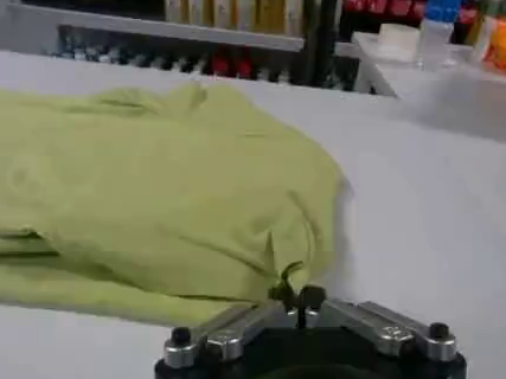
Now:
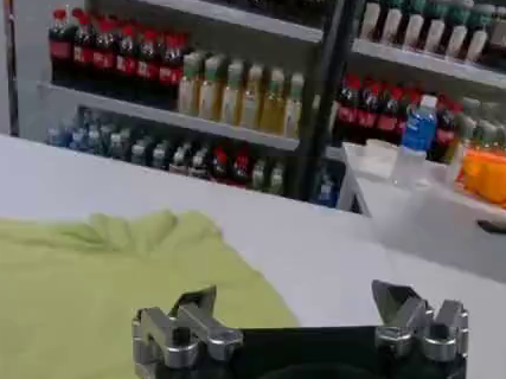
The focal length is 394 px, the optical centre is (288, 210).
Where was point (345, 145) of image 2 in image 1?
[357, 34]
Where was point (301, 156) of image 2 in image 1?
[308, 58]
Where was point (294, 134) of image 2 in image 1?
[298, 31]
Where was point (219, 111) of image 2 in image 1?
[212, 15]
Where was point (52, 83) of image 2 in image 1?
[23, 2]
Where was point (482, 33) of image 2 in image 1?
out of view
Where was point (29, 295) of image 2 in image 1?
[23, 195]
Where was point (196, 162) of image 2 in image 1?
hidden
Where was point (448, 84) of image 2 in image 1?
out of view
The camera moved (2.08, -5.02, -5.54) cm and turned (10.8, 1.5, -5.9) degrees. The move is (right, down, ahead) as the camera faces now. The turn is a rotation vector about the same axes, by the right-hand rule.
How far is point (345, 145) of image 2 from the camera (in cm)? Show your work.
Match in image 1: (357, 34)
Lens distortion: small
Without the rotation = (357, 34) rotated by (-10.8, -1.5, 5.9) degrees = (355, 124)
Disparity in y = 124 - 145 = -21 px
Pixels from centre = 124 - 210 = -86 px
Depth = (focal length * move down - pixels from centre * move ahead) / disparity = (394 * (-5.02) - (-86) * (-5.54)) / (-21) = (-1977.88 - 476.44) / (-21) = -2454.32 / (-21) = 116.9 cm
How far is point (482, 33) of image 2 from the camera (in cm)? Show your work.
Match in image 1: out of view, so can't triangulate
Depth ≈ 126.9 cm
